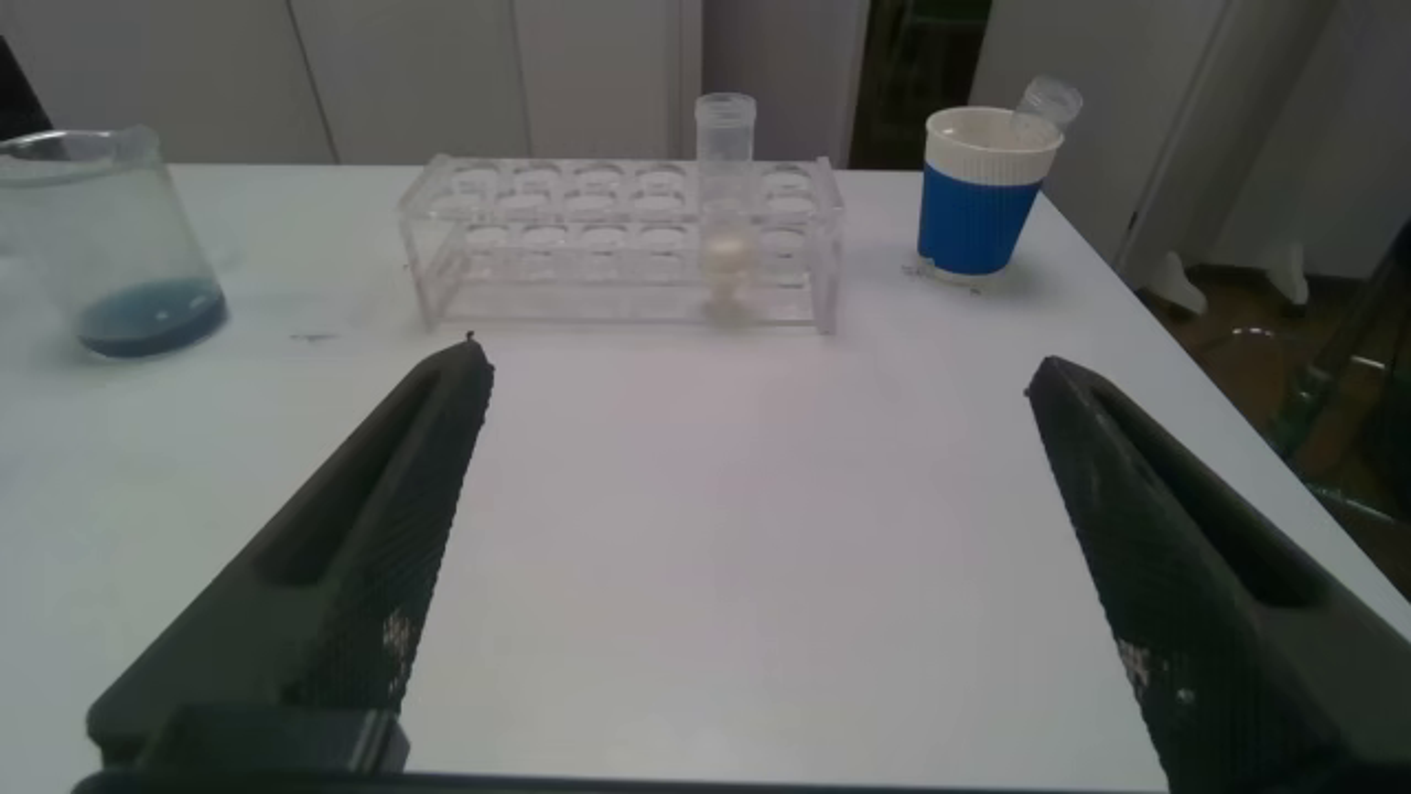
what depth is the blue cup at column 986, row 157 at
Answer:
Approximately 39.8 centimetres.
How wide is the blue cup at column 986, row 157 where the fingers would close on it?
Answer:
Probably around 6.2 centimetres.
